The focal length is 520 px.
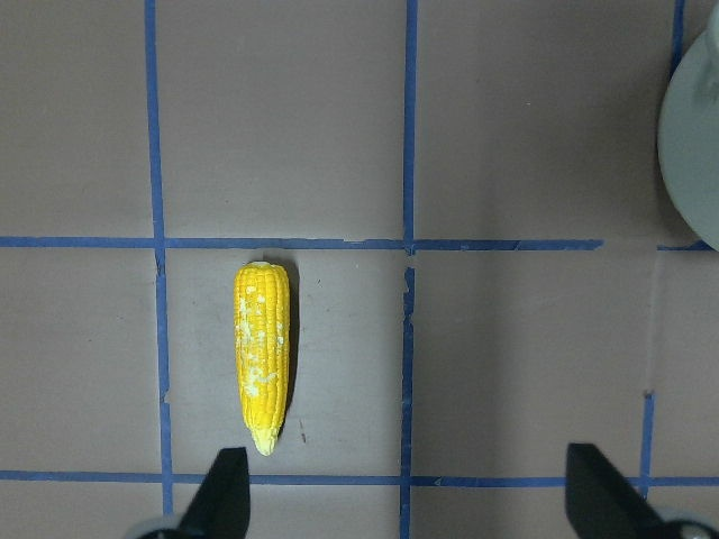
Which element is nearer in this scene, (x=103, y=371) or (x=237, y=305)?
(x=237, y=305)

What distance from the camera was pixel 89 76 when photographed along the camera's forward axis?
47.5cm

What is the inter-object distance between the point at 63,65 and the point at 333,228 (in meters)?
0.287

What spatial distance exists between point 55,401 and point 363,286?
1.064 feet

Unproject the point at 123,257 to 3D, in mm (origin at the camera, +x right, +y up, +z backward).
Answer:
(-230, 10, -494)

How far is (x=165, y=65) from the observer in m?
0.473

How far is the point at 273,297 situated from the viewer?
464 mm

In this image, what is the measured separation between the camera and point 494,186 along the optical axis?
0.485m

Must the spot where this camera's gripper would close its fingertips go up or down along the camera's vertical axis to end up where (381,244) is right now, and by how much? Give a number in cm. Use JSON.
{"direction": "up", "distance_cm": 8.2}

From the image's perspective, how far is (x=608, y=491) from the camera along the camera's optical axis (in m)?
0.119

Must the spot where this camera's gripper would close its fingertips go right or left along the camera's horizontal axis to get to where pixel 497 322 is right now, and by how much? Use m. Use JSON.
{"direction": "right", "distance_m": 0.116}

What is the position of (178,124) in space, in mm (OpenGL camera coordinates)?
(-172, 134, -479)

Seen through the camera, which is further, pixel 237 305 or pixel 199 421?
pixel 199 421

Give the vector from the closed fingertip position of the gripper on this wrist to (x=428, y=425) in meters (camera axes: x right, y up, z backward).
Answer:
(0.051, -0.096, -0.352)

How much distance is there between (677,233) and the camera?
1.604 feet

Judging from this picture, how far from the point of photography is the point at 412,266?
0.494 metres

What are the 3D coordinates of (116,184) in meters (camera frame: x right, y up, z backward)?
(-0.232, 0.079, -0.486)

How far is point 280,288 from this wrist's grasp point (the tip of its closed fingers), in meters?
0.322

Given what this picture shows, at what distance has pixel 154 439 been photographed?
0.516m

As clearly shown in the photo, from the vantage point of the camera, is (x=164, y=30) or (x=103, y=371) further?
(x=103, y=371)

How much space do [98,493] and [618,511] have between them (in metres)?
0.549

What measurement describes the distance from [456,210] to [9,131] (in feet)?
1.386

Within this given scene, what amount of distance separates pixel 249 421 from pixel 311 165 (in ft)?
0.809

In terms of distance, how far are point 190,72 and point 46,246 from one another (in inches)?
8.43

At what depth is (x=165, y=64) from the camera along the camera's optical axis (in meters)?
0.473
